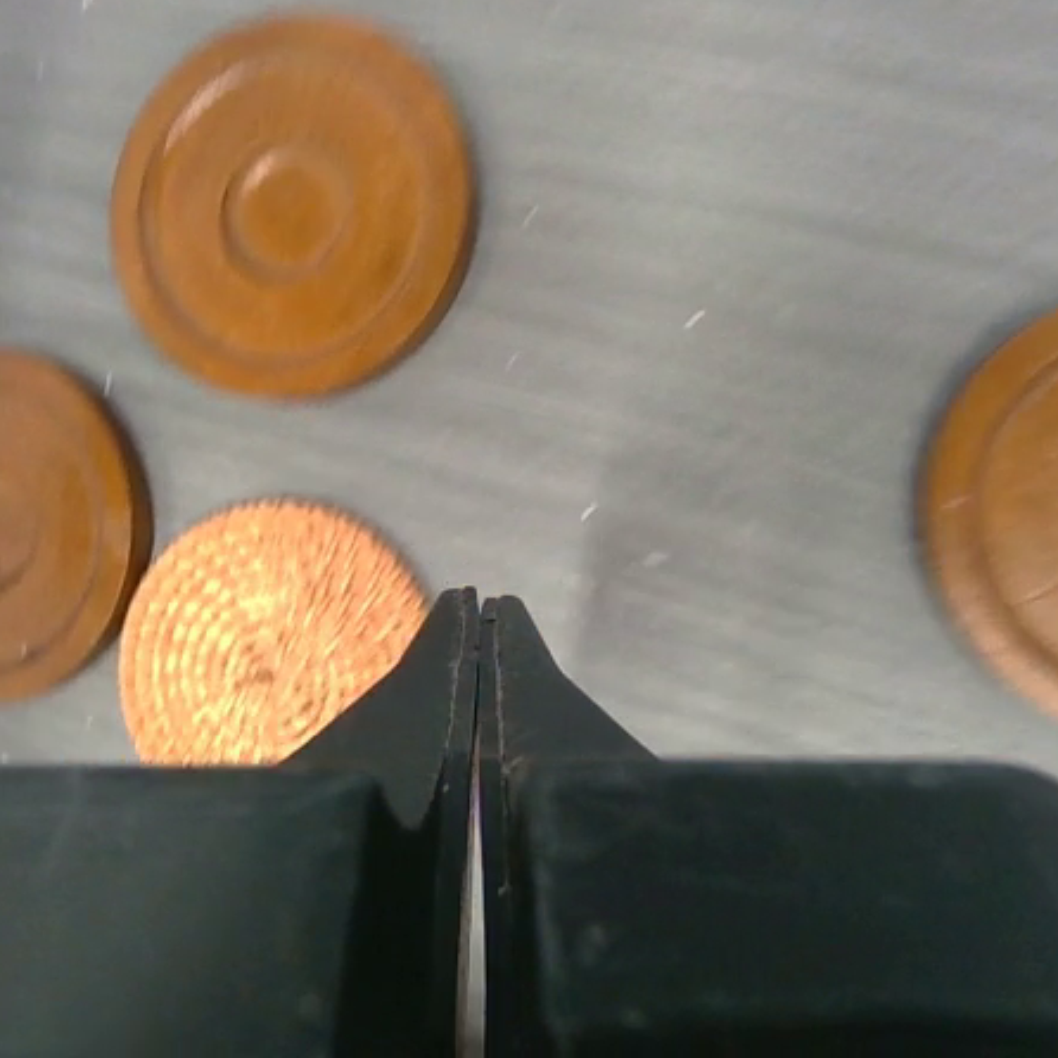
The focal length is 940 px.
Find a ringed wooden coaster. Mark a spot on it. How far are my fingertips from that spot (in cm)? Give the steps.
Where the fingertips would meet: pixel (478, 611), depth ≈ 14.9 cm
Ringed wooden coaster: pixel (292, 214), depth ≈ 26.4 cm
Forward = object depth - fingertip depth = 26.4 - 14.9 = 11.5 cm
Right of the fingertips ≈ -5.4 cm
Down from the fingertips ≈ -9.9 cm
Distance = √(forward² + right² + down²) = √(11.5² + (-5.4)² + (-9.9)²) = 16.1 cm
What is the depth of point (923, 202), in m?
0.23
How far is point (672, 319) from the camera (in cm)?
24.7
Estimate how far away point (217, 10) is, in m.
0.28
